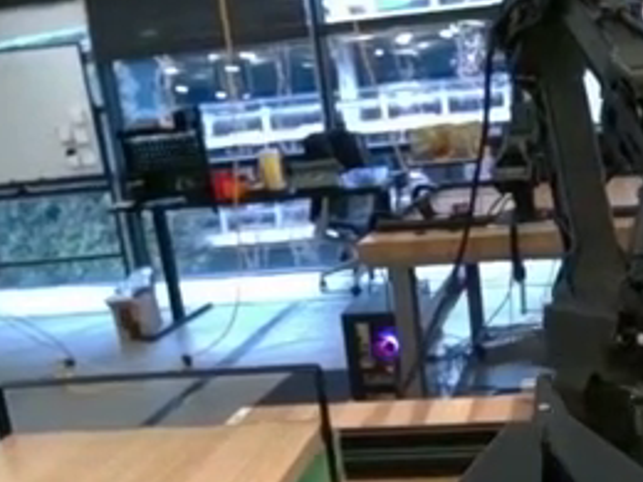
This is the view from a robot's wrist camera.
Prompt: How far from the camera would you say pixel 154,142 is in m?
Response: 4.25 metres

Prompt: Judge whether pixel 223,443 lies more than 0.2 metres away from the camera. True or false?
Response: true

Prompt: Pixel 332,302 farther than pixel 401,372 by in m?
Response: 1.78 metres

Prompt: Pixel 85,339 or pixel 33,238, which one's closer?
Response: pixel 85,339

